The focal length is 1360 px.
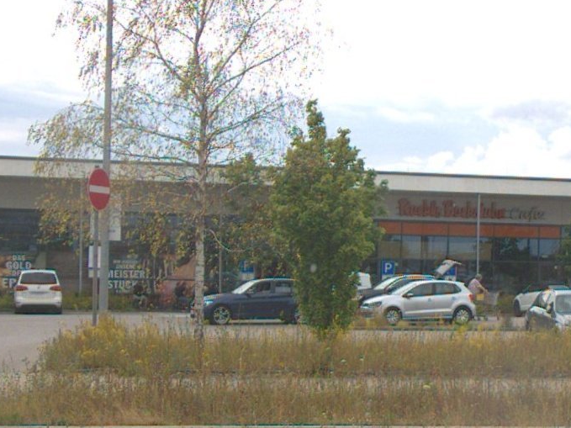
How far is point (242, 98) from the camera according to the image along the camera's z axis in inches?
926

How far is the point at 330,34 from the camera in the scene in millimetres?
22345

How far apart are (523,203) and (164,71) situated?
52.4m

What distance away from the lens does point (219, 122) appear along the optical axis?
20.4 meters

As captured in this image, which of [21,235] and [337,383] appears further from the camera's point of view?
[21,235]

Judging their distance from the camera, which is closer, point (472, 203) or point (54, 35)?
point (54, 35)

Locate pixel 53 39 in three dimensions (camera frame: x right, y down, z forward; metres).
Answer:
(-3.60, -2.57, 21.59)

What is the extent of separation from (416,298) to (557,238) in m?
28.7

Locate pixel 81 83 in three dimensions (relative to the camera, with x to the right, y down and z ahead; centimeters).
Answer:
(-318, -194, 2161)

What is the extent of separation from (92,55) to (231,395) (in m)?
8.48

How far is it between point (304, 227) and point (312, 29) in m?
5.50

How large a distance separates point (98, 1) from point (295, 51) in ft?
11.5

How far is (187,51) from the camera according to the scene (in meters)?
21.3

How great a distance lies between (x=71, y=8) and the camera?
22.0m

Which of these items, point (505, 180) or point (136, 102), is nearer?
point (136, 102)

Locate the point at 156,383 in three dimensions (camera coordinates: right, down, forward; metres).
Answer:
(-1.43, 1.80, 15.12)

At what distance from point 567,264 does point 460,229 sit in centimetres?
736

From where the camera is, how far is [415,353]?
19.7 metres

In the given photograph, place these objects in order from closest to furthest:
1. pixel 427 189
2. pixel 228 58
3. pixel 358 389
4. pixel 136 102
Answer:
pixel 358 389 → pixel 228 58 → pixel 136 102 → pixel 427 189

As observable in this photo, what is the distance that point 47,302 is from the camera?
54.4 meters

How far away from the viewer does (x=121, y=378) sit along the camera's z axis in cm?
1541

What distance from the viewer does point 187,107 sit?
21.8m

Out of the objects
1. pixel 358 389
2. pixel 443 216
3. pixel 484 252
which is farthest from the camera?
pixel 484 252
